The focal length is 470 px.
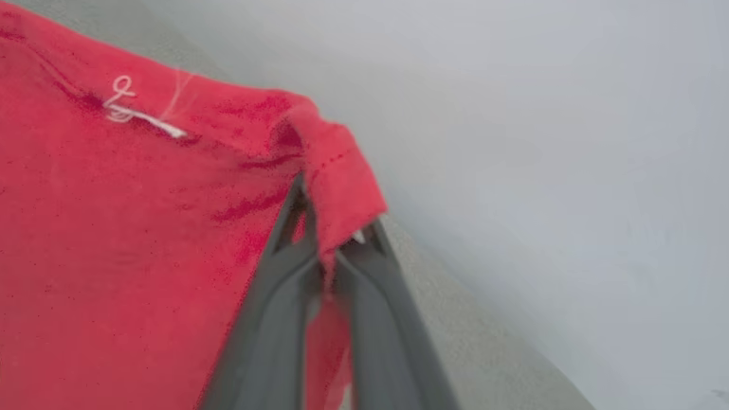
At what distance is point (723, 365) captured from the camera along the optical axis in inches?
22.35

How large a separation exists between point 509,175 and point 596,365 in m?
0.30

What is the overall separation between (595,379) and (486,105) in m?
0.42

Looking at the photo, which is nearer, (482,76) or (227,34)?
(482,76)

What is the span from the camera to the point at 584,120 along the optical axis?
1.532 ft

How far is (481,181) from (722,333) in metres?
0.30

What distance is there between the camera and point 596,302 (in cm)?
59.5

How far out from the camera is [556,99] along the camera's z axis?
46.6cm

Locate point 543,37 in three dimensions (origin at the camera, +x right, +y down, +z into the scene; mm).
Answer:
(166, -157, 435)

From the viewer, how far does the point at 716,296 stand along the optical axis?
0.52 meters

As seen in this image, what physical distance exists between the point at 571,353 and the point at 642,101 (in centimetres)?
37.2

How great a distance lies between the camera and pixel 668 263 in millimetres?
522

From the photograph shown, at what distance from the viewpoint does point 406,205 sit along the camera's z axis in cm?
63.9

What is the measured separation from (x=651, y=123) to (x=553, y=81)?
9.4 centimetres

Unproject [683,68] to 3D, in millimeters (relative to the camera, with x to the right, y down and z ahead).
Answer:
(269, -116, 403)

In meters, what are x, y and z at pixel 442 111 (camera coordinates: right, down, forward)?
(0.087, -0.107, 0.529)

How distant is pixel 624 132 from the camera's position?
45.8 cm

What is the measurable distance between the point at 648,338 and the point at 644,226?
16.6cm

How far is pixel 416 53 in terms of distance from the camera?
49.8 centimetres

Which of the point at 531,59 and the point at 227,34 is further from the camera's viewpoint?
the point at 227,34

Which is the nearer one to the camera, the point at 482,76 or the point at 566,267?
the point at 482,76
